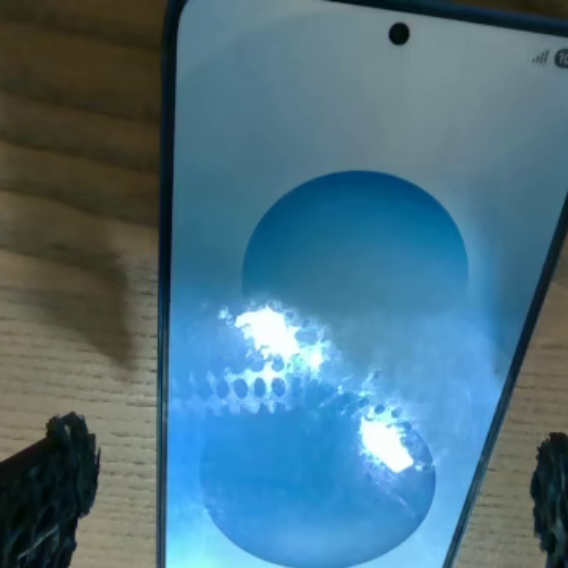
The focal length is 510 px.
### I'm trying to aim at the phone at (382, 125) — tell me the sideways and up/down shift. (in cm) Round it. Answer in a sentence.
Translate 1 cm right and 6 cm up.

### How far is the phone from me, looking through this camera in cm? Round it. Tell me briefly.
Roughly 9 cm from the viewpoint.

